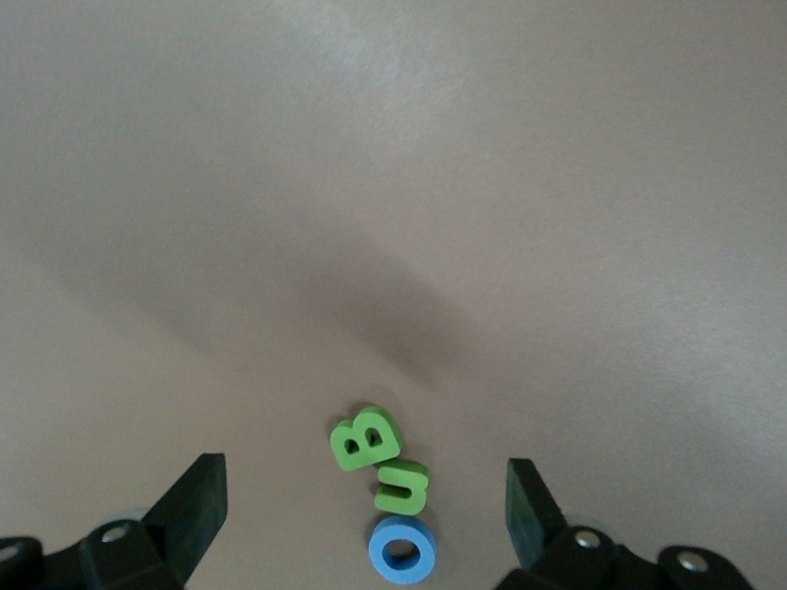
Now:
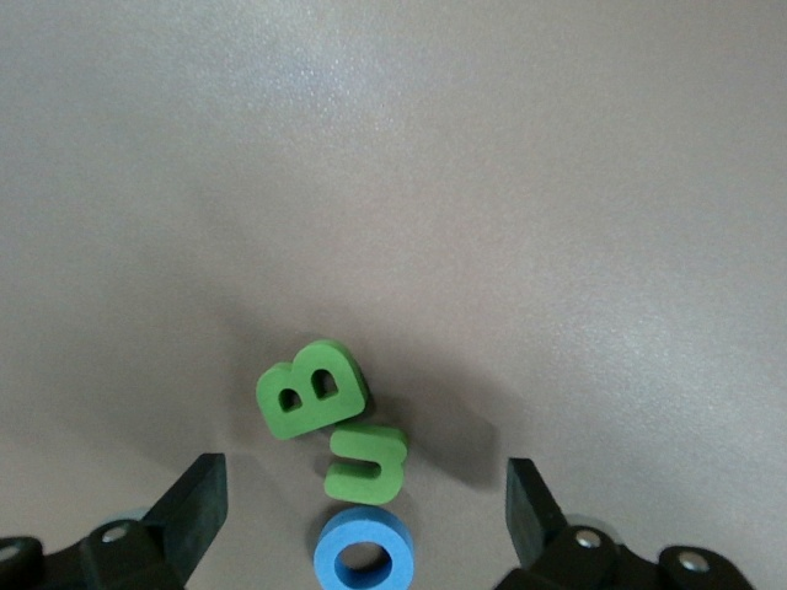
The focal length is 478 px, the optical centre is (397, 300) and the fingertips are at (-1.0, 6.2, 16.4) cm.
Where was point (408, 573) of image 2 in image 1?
[431, 561]
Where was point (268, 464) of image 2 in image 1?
[338, 485]
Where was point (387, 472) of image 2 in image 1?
[415, 494]
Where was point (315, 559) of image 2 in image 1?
[369, 548]
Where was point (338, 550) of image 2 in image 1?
[384, 543]
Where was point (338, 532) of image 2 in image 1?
[384, 532]
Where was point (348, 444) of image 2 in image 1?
[389, 476]
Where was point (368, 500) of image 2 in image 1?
[403, 512]
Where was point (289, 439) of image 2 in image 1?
[352, 470]
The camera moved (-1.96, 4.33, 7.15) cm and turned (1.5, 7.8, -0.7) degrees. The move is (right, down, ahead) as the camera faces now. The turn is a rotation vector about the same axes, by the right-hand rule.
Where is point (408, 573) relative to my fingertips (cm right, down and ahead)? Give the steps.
In image 1: (431, 561)
Lens distortion: small
With the camera's turn undone = (431, 561) rotated by (-1.5, -7.8, 0.7) degrees = (363, 578)
Shift in x = 363 - 408 = -45 px
Pixels from centre = 363 - 397 = -34 px
Depth = (focal length × move right - pixels from centre × move ahead) / shift = (478 × (-1.96) - (-34) × 7.15) / (-45) = (-936.88 - (-243.1)) / (-45) = -693.78 / (-45) = 15.4 cm
Right of the camera = (x - centre x) × depth / focal length = (408 - 397) × 15.4 / 478 = 0.4 cm
Down from the camera = (y - centre y) × depth / focal length = (573 - 300) × 15.4 / 478 = 8.8 cm
From the fingertips = (right, down, depth) - fingertips = (0.4, 8.8, 15.4) - (-1.0, 6.2, 16.4) = (1.4, 2.6, -1.0) cm
Between the fingers? no
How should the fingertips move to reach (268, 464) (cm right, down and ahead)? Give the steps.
In image 1: (338, 485)
Lens distortion: small
With the camera's turn undone = (338, 485) rotated by (-1.5, -7.8, 0.7) degrees = (267, 504)
Shift in y = 504 - 464 = 40 px
Pixels from centre = 504 - 300 = 204 px
Depth = (focal length × move down - pixels from centre × move ahead) / shift = (478 × 4.33 - 204 × 7.15) / 40 = (2069.74 - 1458.6) / 40 = 611.14 / 40 = 15.3 cm
Right of the camera = (x - centre x) × depth / focal length = (268 - 397) × 15.3 / 478 = -4.1 cm
Down from the camera = (y - centre y) × depth / focal length = (464 - 300) × 15.3 / 478 = 5.2 cm
From the fingertips = (right, down, depth) - fingertips = (-4.1, 5.2, 15.3) - (-1.0, 6.2, 16.4) = (-3.1, -1.0, -1.1) cm
Between the fingers? maybe
